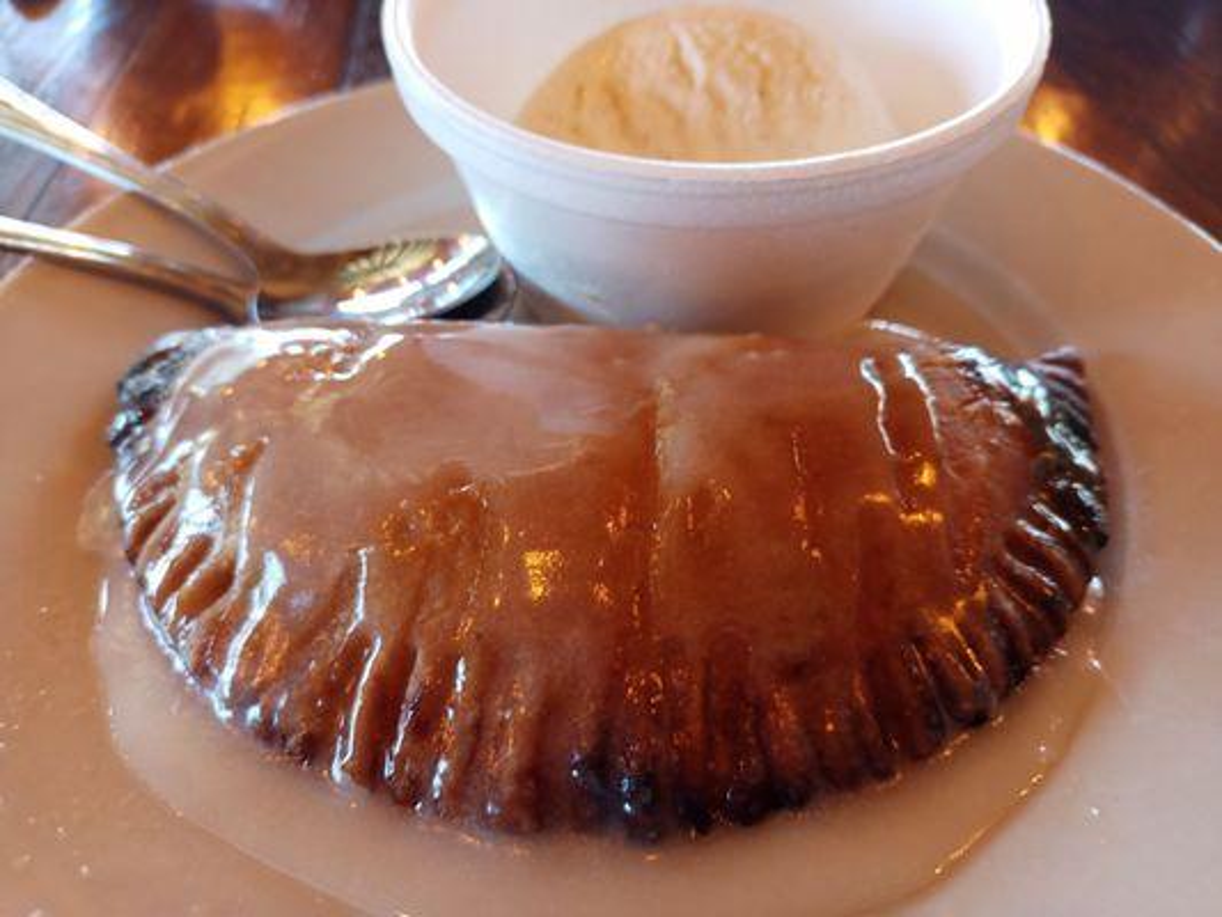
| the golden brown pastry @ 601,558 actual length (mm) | 148 |
